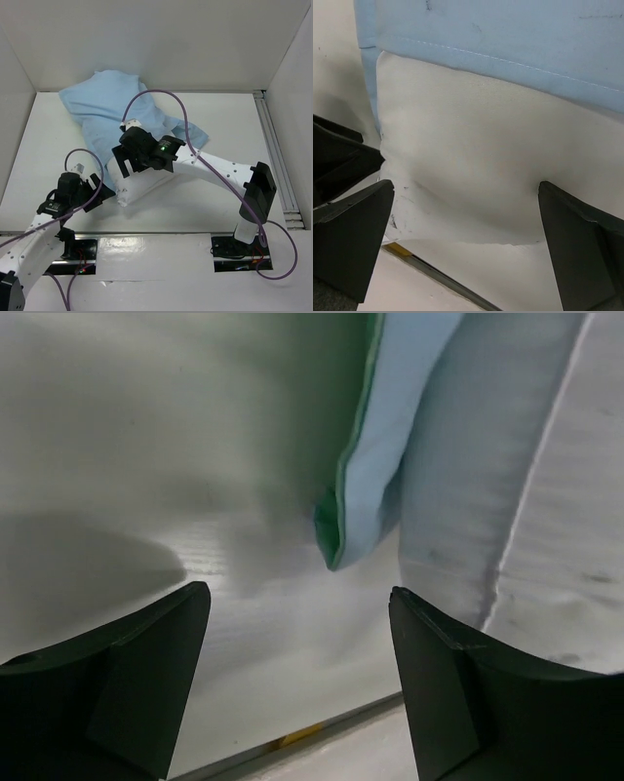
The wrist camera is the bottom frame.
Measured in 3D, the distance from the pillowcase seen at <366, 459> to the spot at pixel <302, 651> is 132 millimetres.
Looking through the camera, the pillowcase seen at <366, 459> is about 117 millimetres away.
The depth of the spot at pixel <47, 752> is 65 millimetres.
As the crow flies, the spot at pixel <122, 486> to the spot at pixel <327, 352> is 99 millimetres.
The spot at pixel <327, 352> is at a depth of 159 millimetres.
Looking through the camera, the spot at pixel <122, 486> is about 126 millimetres away.
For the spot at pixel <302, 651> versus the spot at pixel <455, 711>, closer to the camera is the spot at pixel <455, 711>.
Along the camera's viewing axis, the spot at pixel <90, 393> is 111 millimetres out.
